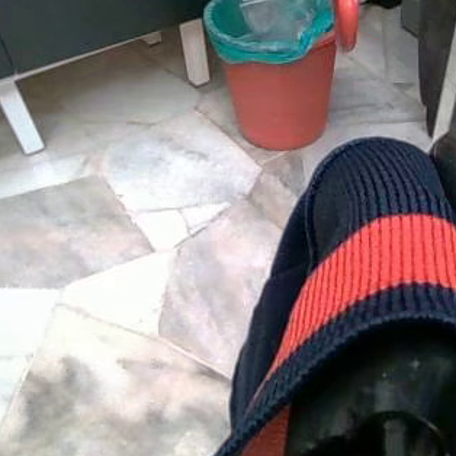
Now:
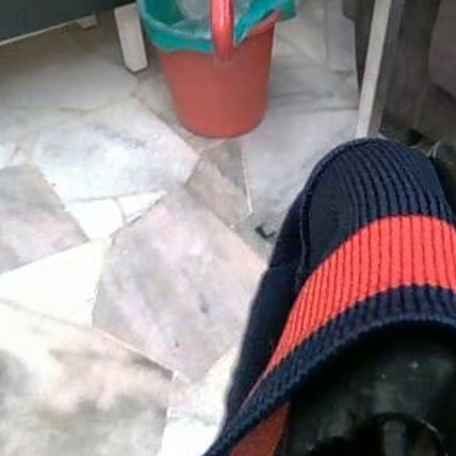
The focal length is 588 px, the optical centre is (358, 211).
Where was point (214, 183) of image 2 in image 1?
[276, 195]
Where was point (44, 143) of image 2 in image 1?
[112, 155]
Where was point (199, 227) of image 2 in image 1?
[262, 238]
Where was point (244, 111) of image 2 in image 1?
[306, 122]
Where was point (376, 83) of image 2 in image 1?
out of view
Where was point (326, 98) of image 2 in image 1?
[386, 110]
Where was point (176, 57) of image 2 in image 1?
[241, 69]
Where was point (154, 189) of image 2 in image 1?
[217, 201]
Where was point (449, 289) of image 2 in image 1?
on the gripper
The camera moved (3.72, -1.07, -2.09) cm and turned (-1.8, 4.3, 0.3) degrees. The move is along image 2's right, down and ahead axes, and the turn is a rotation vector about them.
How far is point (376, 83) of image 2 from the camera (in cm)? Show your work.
In image 1: out of view, so can't triangulate
Depth by eye: about 64.0 cm
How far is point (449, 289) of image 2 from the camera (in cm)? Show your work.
In image 1: it moves with the camera, so can't triangulate
Depth by eye: about 6.1 cm
